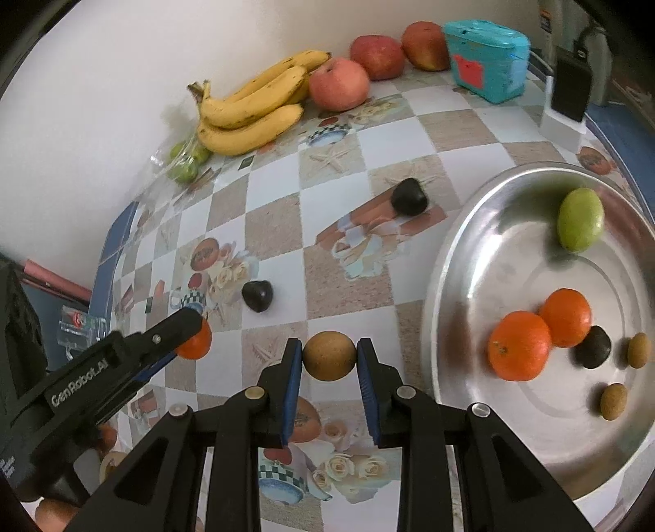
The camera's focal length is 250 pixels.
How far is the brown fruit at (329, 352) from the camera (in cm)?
11.8
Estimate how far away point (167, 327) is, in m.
0.123
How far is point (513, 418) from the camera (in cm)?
10.8
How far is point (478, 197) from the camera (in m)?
0.128
